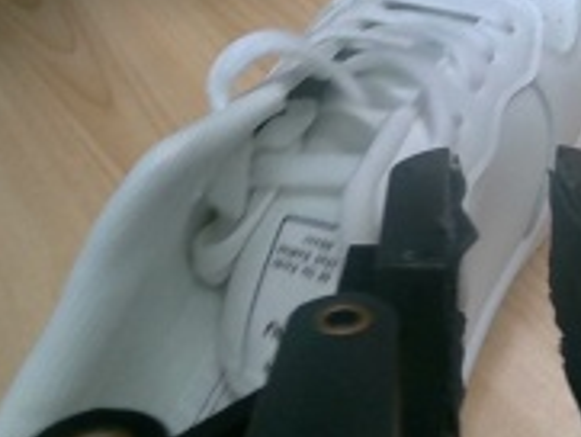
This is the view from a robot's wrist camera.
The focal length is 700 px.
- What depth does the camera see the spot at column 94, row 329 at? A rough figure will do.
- Roughly 139 millimeters.
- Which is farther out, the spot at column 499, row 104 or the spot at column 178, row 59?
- It would be the spot at column 178, row 59.
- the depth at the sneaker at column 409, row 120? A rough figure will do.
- It's roughly 157 millimeters from the lens.
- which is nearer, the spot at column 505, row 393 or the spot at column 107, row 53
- It looks like the spot at column 505, row 393 is nearer.
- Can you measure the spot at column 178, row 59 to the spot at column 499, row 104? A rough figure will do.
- approx 171 millimeters
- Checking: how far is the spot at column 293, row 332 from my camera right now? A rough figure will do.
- It's about 71 millimeters away.
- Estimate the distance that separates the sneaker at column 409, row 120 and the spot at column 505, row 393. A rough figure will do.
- Just about 90 millimeters.
